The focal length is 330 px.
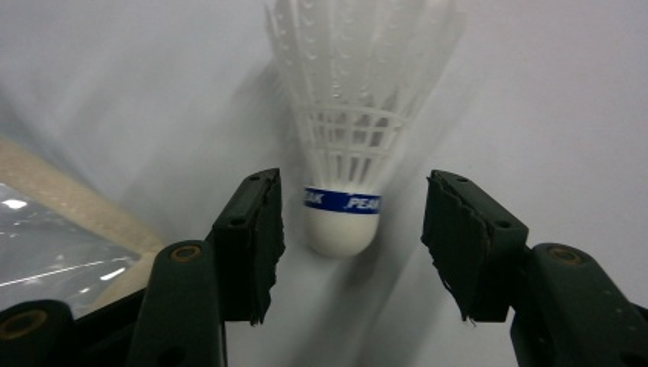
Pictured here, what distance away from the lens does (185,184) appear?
5.09 inches

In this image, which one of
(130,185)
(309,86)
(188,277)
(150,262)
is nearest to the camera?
(188,277)

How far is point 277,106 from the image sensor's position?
0.135m

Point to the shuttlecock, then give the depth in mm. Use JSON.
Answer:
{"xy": [347, 144], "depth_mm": 85}

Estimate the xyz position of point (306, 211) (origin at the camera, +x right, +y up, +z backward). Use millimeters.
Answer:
(-5, -8, -96)

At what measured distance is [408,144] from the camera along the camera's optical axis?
5.10 inches

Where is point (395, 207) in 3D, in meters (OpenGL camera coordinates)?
(0.027, -0.009, -0.124)

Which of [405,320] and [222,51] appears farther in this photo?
[222,51]

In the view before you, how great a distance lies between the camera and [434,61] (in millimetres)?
135

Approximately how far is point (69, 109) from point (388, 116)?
136 millimetres

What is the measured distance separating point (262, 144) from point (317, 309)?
0.216 feet

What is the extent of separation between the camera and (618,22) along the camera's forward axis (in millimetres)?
138

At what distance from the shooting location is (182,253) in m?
0.069

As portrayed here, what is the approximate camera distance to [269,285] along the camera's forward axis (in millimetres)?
83

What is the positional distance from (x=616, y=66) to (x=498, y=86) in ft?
0.159

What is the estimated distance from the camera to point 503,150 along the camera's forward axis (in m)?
0.128

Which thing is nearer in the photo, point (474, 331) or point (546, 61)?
point (474, 331)

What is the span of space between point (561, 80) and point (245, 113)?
129 millimetres
